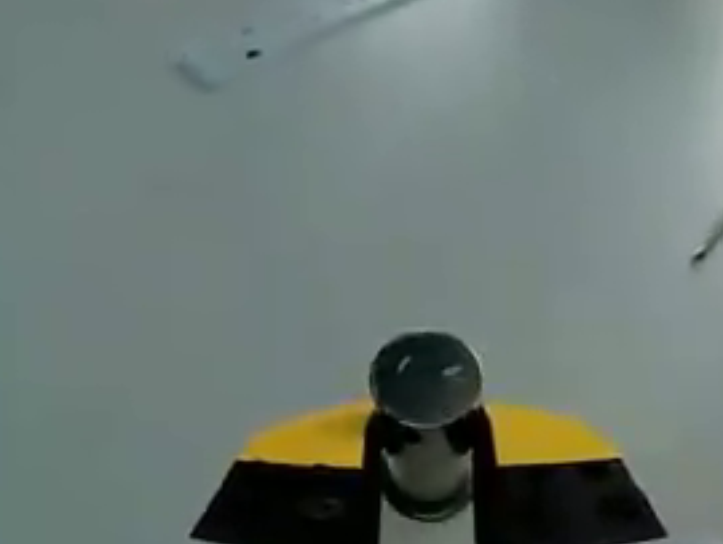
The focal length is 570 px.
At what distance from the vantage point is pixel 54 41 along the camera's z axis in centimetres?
39.1

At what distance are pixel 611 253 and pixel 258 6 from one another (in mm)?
315

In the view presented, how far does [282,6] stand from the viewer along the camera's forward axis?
1.264 feet

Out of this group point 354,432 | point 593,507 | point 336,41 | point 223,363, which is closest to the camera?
point 593,507

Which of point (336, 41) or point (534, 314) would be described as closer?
point (534, 314)

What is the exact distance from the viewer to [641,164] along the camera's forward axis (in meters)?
0.25

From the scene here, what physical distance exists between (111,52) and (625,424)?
15.50 inches

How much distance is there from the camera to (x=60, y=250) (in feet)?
0.81

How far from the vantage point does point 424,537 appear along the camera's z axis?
0.16 metres

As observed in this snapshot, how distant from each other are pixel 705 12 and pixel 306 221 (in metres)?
0.36

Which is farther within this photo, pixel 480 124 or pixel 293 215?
pixel 480 124

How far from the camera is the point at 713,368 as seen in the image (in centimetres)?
18.2

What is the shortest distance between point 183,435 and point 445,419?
0.13 metres

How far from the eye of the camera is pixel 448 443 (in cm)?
9.9

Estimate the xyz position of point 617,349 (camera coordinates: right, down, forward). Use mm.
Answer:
(93, 32, 194)

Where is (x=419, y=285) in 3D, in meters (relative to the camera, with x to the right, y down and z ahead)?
(0.022, 0.005, 0.222)

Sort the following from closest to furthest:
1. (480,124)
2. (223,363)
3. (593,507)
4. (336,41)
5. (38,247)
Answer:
1. (593,507)
2. (223,363)
3. (38,247)
4. (480,124)
5. (336,41)

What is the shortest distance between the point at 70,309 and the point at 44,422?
54 mm

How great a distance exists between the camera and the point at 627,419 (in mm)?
177

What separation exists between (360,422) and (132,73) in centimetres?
32.0

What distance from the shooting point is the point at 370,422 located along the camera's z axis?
11.0 cm

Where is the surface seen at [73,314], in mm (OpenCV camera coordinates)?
(-124, 23, 224)

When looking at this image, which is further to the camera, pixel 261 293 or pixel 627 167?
pixel 627 167
